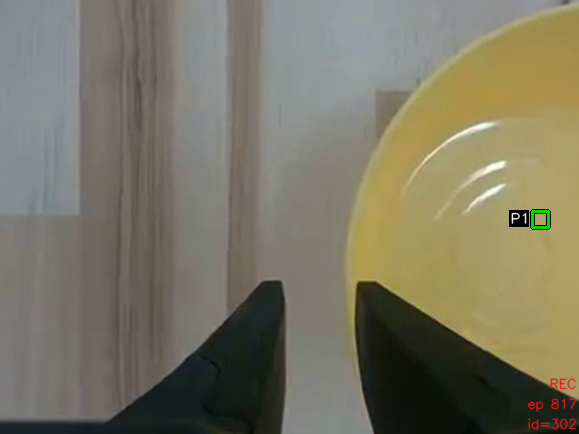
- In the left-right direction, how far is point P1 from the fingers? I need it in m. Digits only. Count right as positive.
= 0.069
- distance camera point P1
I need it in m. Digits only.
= 0.162
